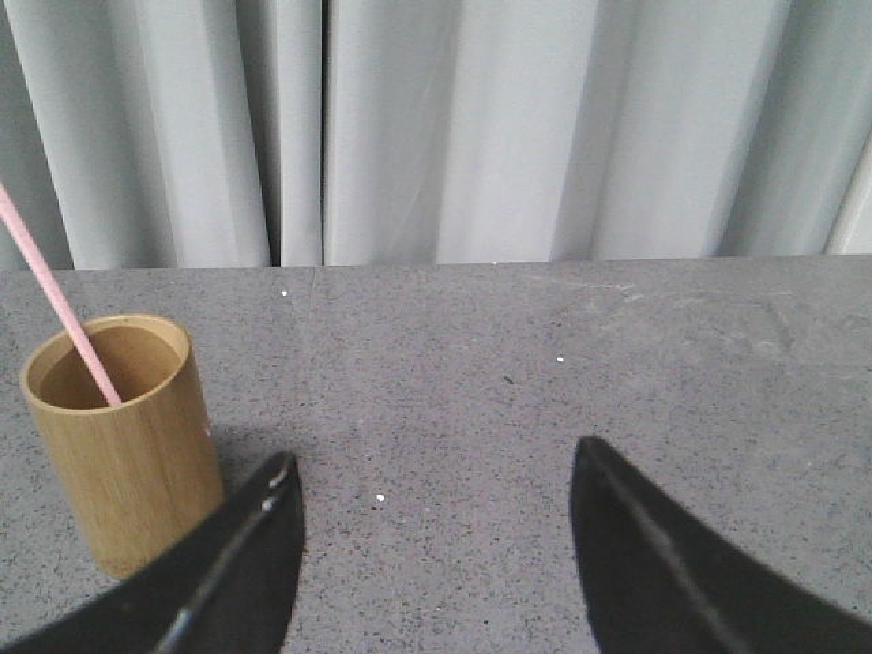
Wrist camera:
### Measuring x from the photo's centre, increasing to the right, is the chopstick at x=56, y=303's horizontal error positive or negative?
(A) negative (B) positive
A

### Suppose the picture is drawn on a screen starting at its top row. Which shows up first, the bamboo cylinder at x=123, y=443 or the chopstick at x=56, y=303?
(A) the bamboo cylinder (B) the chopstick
B

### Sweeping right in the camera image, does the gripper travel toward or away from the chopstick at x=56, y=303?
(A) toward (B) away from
B

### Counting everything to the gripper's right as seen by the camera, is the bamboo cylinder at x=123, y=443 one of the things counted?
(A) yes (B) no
B

